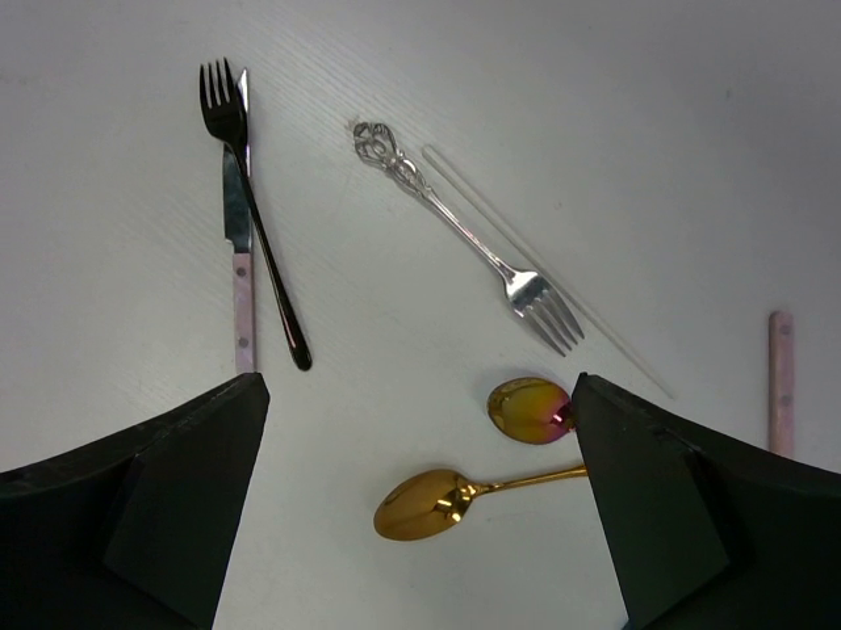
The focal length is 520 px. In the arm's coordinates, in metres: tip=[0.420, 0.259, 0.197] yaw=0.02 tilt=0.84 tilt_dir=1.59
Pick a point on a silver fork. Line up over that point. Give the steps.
Silver fork: at (532, 298)
Where the gripper would land: (420, 340)
Gap right in the picture ≈ 0.074 m
Gap up in the picture ≈ 0.027 m
Picture right, in the arm's axes = (cos(yaw), sin(yaw)) = (cos(0.02), sin(0.02)) = (1.000, 0.020)
Picture up, in the arm's axes = (-sin(yaw), cos(yaw)) = (-0.020, 1.000)
Move = gap right * picture right + gap up * picture up = 0.074 * (1.000, 0.020) + 0.027 * (-0.020, 1.000) = (0.073, 0.028) m
New position = tip + move = (0.420, 0.259) + (0.073, 0.028) = (0.493, 0.287) m
Distance to move = sqrt(0.073^2 + 0.028^2) = 0.078 m
Lined up before the move (within 0.02 m)? 0.078 >= 0.02, so no
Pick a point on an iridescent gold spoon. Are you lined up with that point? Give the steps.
Iridescent gold spoon: at (527, 407)
Where the gripper would land: (420, 340)
Gap right in the picture ≈ 0.066 m
Gap up in the picture ≈ -0.040 m
Picture right, in the arm's axes = (cos(yaw), sin(yaw)) = (cos(0.02), sin(0.02)) = (1.000, 0.020)
Picture up, in the arm's axes = (-sin(yaw), cos(yaw)) = (-0.020, 1.000)
Move = gap right * picture right + gap up * picture up = 0.066 * (1.000, 0.020) + (-0.040) * (-0.020, 1.000) = (0.067, -0.039) m
New position = tip + move = (0.420, 0.259) + (0.067, -0.039) = (0.487, 0.220) m
Distance to move = sqrt(0.067^2 + (-0.039)^2) = 0.078 m
Lined up (within 0.02 m)? 0.078 >= 0.02, so no
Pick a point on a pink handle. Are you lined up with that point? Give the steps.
Pink handle: at (781, 327)
Where the gripper would land: (420, 340)
Gap right in the picture ≈ 0.235 m
Gap up in the picture ≈ 0.007 m
Picture right, in the arm's axes = (cos(yaw), sin(yaw)) = (cos(0.02), sin(0.02)) = (1.000, 0.020)
Picture up, in the arm's axes = (-sin(yaw), cos(yaw)) = (-0.020, 1.000)
Move = gap right * picture right + gap up * picture up = 0.235 * (1.000, 0.020) + 0.007 * (-0.020, 1.000) = (0.235, 0.012) m
New position = tip + move = (0.420, 0.259) + (0.235, 0.012) = (0.655, 0.271) m
Distance to move = sqrt(0.235^2 + 0.012^2) = 0.235 m
Lined up (within 0.02 m)? 0.235 >= 0.02, so no
